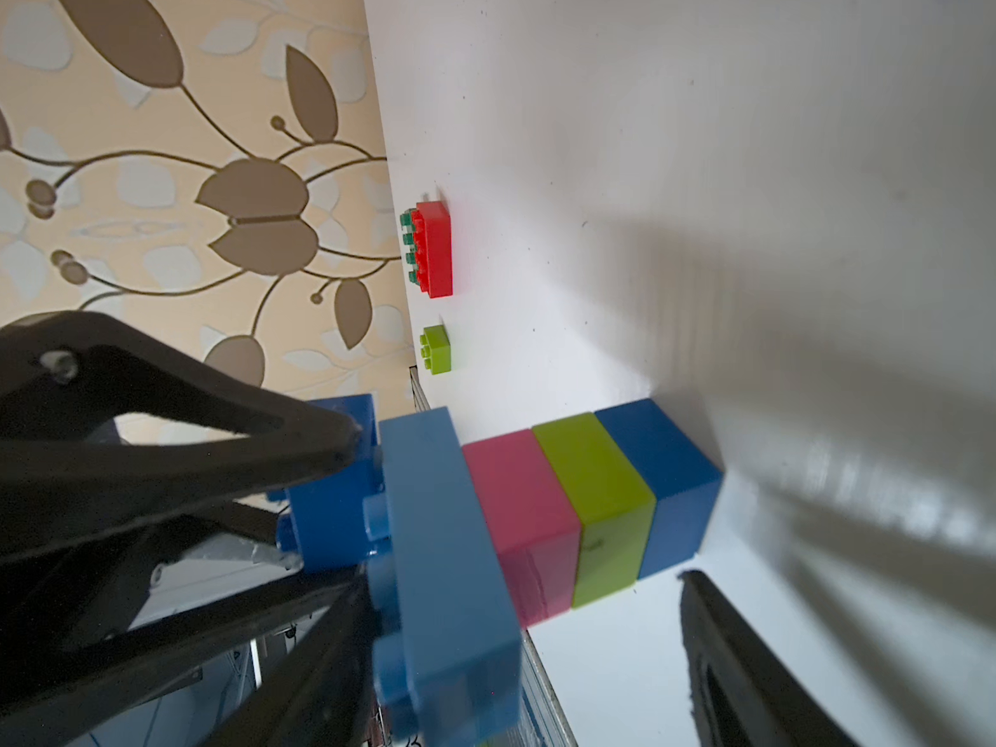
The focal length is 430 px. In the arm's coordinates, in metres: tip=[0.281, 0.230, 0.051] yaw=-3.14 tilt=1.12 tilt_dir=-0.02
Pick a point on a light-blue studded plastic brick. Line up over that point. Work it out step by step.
Light-blue studded plastic brick: pixel (445, 658)
Where the gripper would land: (551, 591)
Gap right in the picture ≈ 0.015 m (as if seen from straight overhead; perspective puts the point's pixel left of the landing spot)
Gap up in the picture ≈ 0.018 m (as if seen from straight overhead; perspective puts the point's pixel below the landing spot)
Picture right, in the arm's axes = (cos(yaw), sin(yaw)) = (cos(-3.14), sin(-3.14)) = (-1.000, -0.002)
Picture up, in the arm's axes = (-sin(yaw), cos(yaw)) = (0.002, -1.000)
Move = gap right · picture right + gap up · picture up = 0.015 · (-1.000, -0.002) + 0.018 · (0.002, -1.000) = (-0.015, -0.018) m
Target = tip + move = (0.281, 0.230) + (-0.015, -0.018) = (0.266, 0.212) m
Length of the move = √((-0.015)² + (-0.018)²) = 0.023 m
Lined up before moving (within 0.02 m)? 0.023 ≥ 0.02, so no
